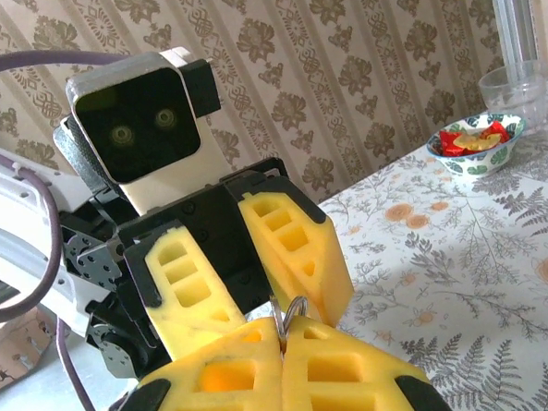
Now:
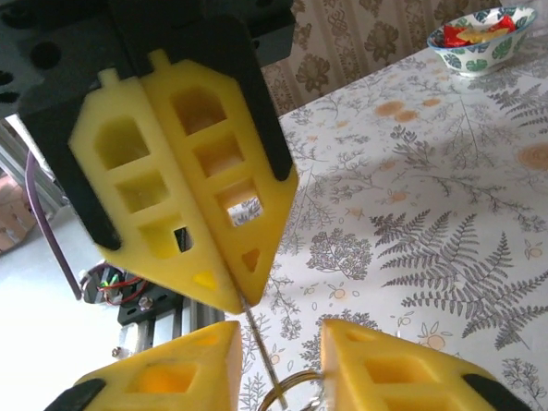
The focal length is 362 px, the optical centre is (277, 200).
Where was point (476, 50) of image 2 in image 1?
[475, 158]
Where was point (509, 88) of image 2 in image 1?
[513, 191]
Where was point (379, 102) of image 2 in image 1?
[387, 204]
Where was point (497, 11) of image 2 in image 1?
[486, 116]
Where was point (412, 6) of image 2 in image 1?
[404, 107]
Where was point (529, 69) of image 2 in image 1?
[528, 171]
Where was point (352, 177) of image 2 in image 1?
[374, 293]
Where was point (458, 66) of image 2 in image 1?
[460, 171]
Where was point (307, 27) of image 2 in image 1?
[309, 133]
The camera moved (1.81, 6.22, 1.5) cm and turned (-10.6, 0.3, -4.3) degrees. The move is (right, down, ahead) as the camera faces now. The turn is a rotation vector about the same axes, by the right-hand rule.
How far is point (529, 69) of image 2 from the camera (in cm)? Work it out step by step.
In image 1: (528, 171)
Lens distortion: small
Corrected for the turn = (528, 171) rotated by (10.6, -0.3, 4.3) degrees = (536, 122)
Parallax in y = 122 - 69 = 53 px
Pixels from centre = 122 - 200 = -78 px
Depth = (focal length × move down - pixels from centre × move ahead) / parallax = (362 × 6.22 - (-78) × 1.5) / 53 = (2251.64 - (-117)) / 53 = 2368.64 / 53 = 44.7 cm
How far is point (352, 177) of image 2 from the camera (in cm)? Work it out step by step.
In image 1: (374, 293)
Lens distortion: small
Corrected for the turn = (374, 293) rotated by (10.6, -0.3, 4.3) degrees = (364, 231)
Parallax in y = 231 - 177 = 54 px
Pixels from centre = 231 - 200 = 31 px
Depth = (focal length × move down - pixels from centre × move ahead) / parallax = (362 × 6.22 - 31 × 1.5) / 54 = (2251.64 - 46.5) / 54 = 2205.14 / 54 = 40.8 cm
